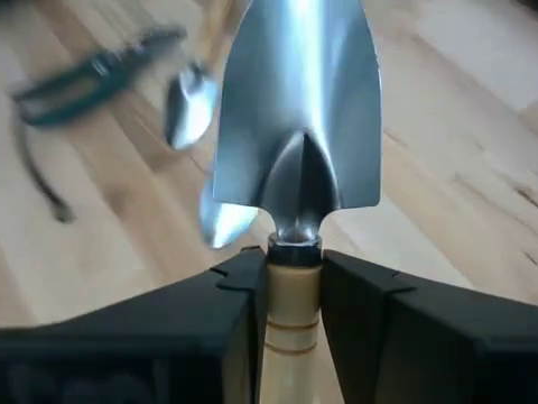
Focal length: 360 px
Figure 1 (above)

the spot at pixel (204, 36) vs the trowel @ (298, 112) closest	The trowel @ (298, 112)
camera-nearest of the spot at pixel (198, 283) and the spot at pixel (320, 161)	The spot at pixel (198, 283)
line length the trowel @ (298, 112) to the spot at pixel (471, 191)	22.8 cm
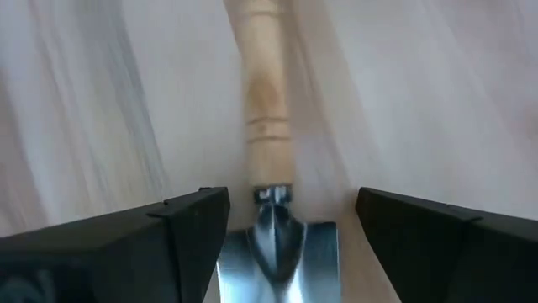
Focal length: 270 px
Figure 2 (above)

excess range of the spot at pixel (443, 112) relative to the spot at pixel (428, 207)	4.1 cm
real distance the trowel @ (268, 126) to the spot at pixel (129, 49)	6.7 cm
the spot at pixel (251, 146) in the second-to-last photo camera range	10.3 cm
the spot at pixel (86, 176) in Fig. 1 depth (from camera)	29.6 cm
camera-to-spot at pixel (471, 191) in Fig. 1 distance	27.7 cm
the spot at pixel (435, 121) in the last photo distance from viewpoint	11.2 cm
